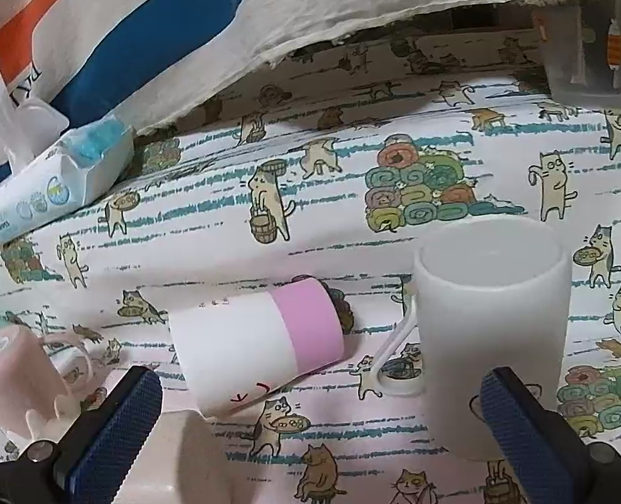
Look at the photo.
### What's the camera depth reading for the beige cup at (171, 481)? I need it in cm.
13.7 cm

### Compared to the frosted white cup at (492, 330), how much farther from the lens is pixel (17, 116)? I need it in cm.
14.6 cm

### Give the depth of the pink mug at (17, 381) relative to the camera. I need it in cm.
22.4 cm

